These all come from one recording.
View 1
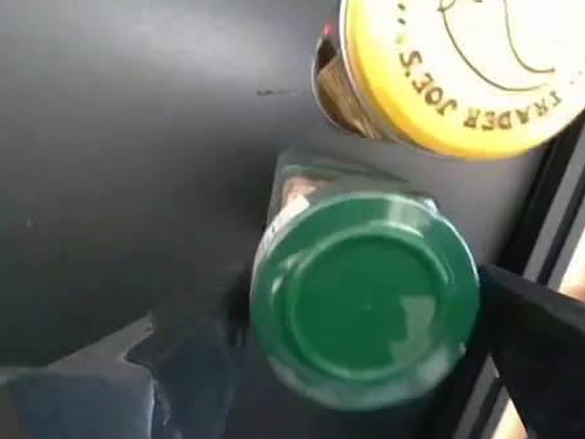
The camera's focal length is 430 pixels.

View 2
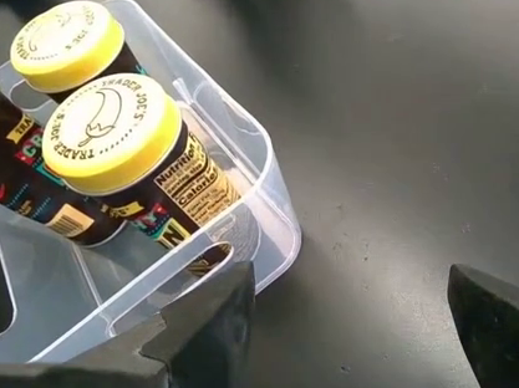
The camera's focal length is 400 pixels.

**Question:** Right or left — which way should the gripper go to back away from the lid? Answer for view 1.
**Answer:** left

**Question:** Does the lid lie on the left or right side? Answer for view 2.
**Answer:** left

